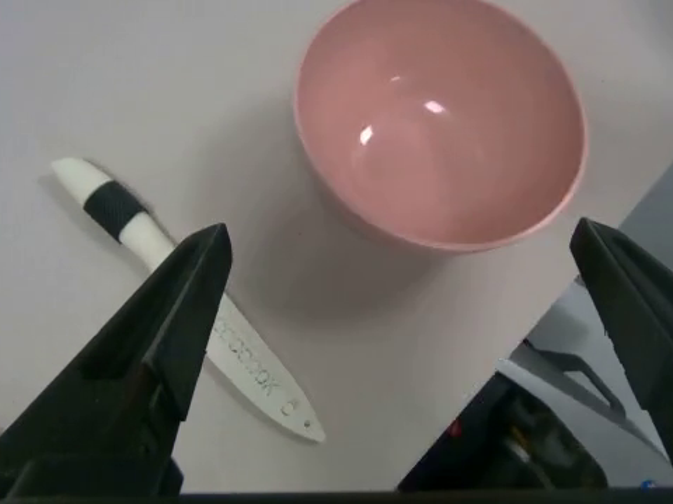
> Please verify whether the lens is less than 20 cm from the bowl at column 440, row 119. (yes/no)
no
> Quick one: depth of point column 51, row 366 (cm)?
around 23.1 cm
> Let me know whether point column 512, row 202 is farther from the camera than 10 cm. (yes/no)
yes
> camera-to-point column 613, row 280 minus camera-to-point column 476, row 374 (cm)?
around -14.7 cm
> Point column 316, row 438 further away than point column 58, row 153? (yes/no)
no
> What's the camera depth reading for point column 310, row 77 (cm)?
around 23.0 cm
